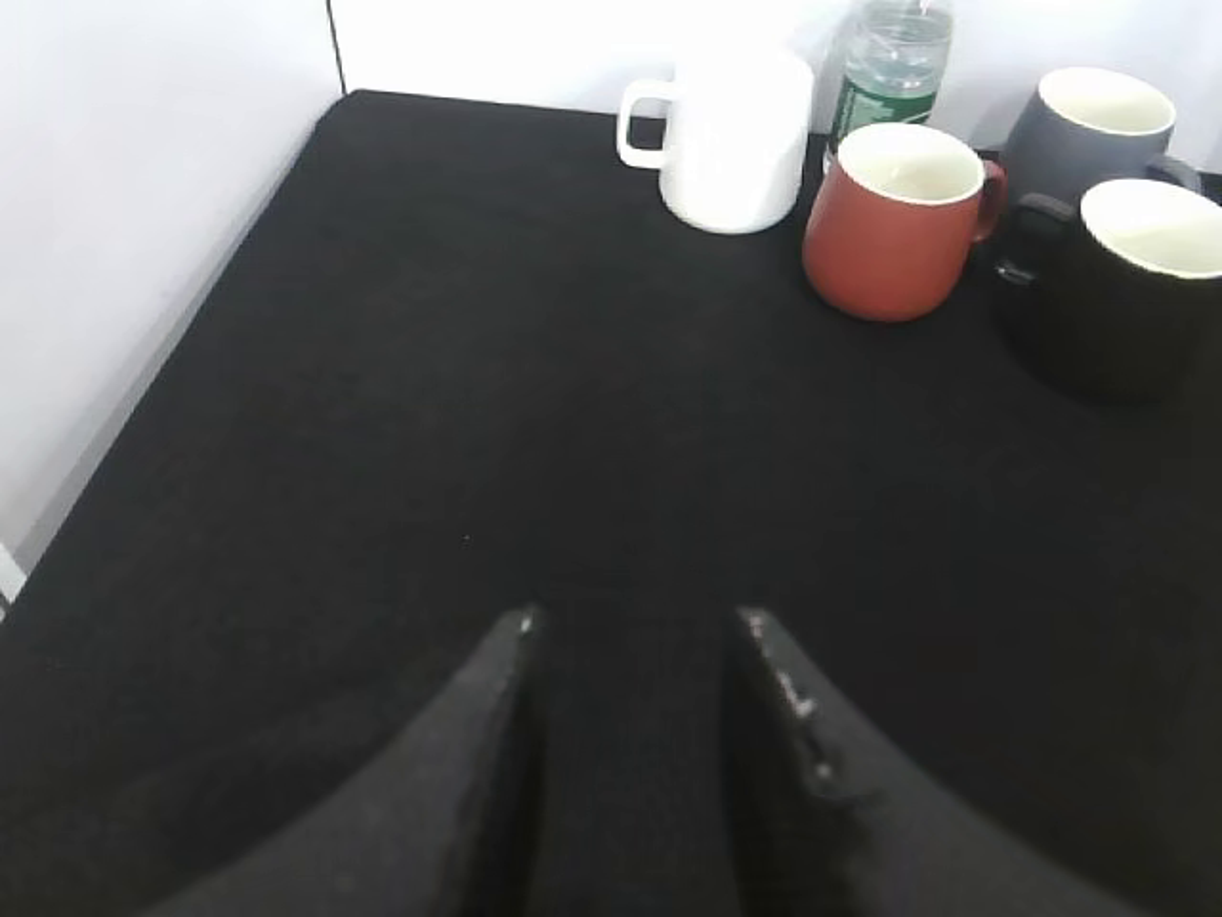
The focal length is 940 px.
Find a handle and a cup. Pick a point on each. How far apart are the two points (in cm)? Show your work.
Handle: pixel (1041, 211), depth ≈ 49.1 cm
Cup: pixel (905, 201), depth ≈ 46.9 cm
Gap in the image plane ≈ 7.7 cm
Depth gap = 49.1 - 46.9 = 2.2 cm
Distance = √(gap in the image plane² + depth gap²) = √(7.7² + 2.2²) = 8.0 cm
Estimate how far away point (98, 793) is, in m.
0.323
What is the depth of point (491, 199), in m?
0.586
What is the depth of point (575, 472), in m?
0.435
